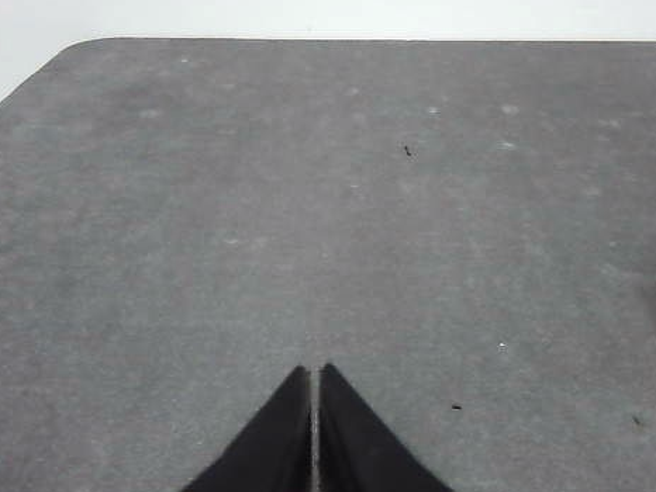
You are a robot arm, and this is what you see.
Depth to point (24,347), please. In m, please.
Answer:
roughly 0.293 m
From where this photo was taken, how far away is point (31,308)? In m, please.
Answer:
roughly 0.315 m
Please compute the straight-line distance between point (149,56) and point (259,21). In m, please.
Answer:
roughly 0.121 m
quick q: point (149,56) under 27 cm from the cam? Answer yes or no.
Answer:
no
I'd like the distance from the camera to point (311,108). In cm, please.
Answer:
roughly 53.0 cm
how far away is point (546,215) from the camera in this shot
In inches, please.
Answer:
roughly 15.5 in
